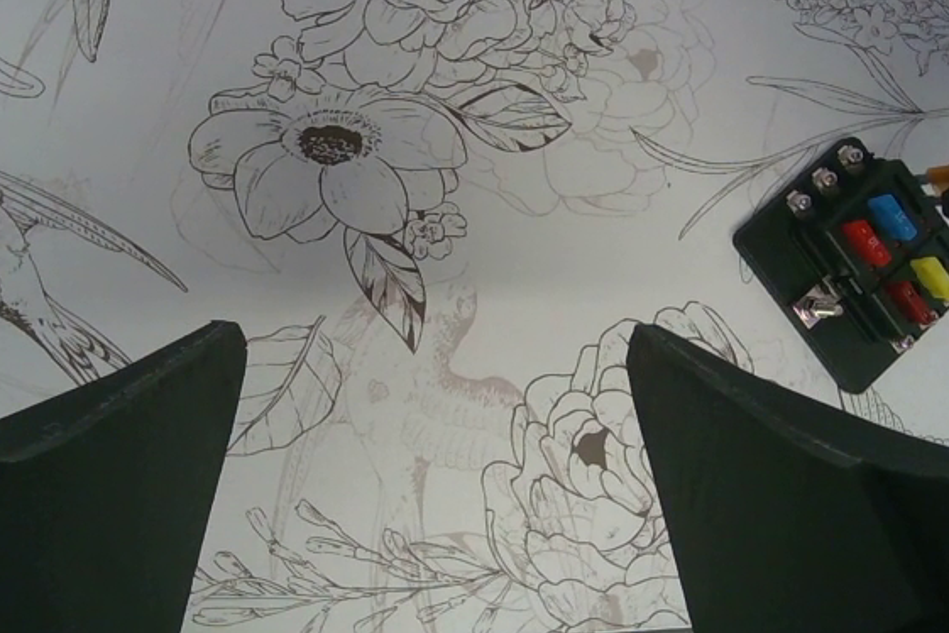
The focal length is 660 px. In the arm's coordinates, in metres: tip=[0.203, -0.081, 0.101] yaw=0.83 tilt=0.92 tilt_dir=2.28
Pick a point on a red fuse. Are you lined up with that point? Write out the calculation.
Red fuse: pixel (860, 236)
Going straight down, the gripper lands at: (385, 313)
Error right in the image ~ 0.176 m
Error up in the image ~ 0.028 m
Image right, in the arm's axes = (cos(yaw), sin(yaw)) = (cos(0.83), sin(0.83)) = (0.675, 0.738)
Image up, in the arm's axes = (-sin(yaw), cos(yaw)) = (-0.738, 0.675)
Move = error right * image right + error up * image up = 0.176 * (0.675, 0.738) + 0.028 * (-0.738, 0.675) = (0.098, 0.149) m
Goal = tip + move = (0.203, -0.081) + (0.098, 0.149) = (0.301, 0.068) m
Distance to move = sqrt(0.098**2 + 0.149**2) = 0.178 m
Lined up (within 0.02 m)? 0.178 >= 0.02, so no
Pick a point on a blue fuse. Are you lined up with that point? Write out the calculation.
Blue fuse: pixel (887, 210)
Going straight down, the gripper lands at: (385, 313)
Error right in the image ~ 0.188 m
Error up in the image ~ 0.038 m
Image right, in the arm's axes = (cos(yaw), sin(yaw)) = (cos(0.83), sin(0.83)) = (0.675, 0.738)
Image up, in the arm's axes = (-sin(yaw), cos(yaw)) = (-0.738, 0.675)
Move = error right * image right + error up * image up = 0.188 * (0.675, 0.738) + 0.038 * (-0.738, 0.675) = (0.099, 0.164) m
Goal = tip + move = (0.203, -0.081) + (0.099, 0.164) = (0.302, 0.083) m
Distance to move = sqrt(0.099**2 + 0.164**2) = 0.192 m
Lined up (within 0.02 m)? 0.192 >= 0.02, so no
